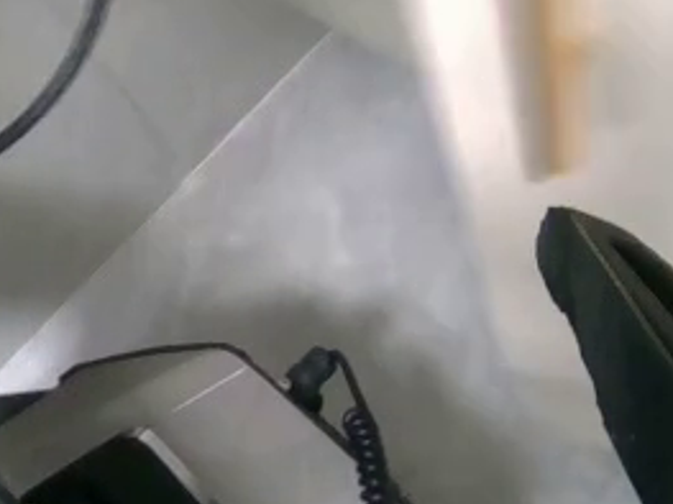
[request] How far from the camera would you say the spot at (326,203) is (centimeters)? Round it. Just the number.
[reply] 97
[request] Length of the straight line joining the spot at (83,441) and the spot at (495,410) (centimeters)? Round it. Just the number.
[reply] 39
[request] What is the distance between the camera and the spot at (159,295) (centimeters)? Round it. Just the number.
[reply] 98
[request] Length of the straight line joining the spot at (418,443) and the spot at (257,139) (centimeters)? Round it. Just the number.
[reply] 41
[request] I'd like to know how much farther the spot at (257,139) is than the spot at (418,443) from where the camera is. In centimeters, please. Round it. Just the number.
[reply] 19
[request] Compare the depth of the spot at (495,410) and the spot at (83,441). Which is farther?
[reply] spot at (495,410)
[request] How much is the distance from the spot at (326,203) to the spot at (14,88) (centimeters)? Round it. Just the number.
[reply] 38
